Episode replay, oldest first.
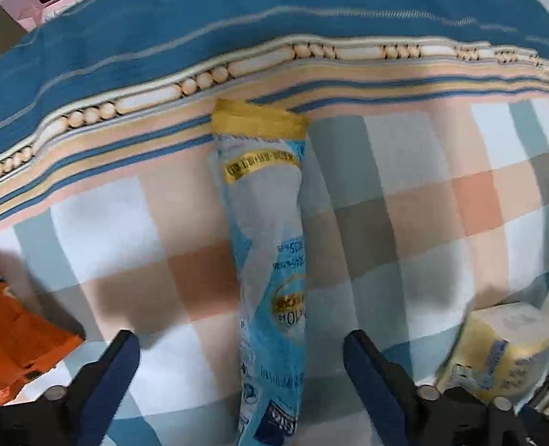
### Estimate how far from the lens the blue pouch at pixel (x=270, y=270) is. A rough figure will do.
97 mm

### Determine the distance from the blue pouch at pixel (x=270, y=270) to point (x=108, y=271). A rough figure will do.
71 mm

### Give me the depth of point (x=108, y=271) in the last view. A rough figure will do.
110 mm

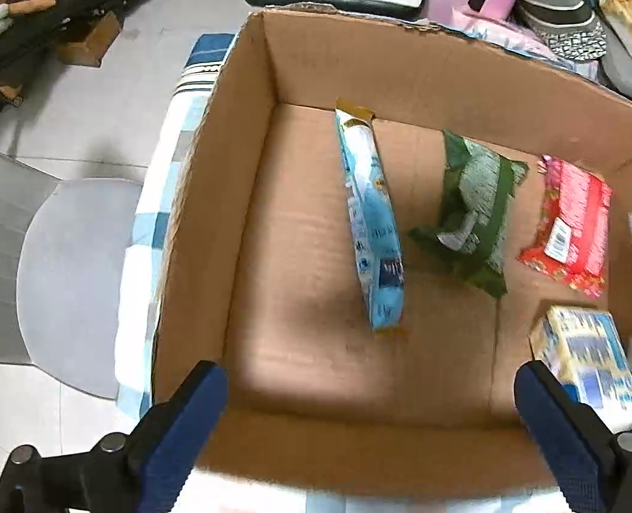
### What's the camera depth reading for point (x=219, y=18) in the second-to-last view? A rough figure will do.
115 mm

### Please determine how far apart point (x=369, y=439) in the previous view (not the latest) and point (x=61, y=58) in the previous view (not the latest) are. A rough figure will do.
274 mm

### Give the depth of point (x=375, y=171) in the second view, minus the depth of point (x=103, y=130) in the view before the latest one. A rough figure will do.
141 mm

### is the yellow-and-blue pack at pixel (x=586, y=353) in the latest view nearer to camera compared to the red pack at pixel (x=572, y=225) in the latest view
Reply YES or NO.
YES

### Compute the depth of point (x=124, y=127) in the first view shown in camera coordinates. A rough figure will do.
110 mm

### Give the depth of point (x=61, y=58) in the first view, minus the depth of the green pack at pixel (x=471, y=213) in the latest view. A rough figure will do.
-126 mm

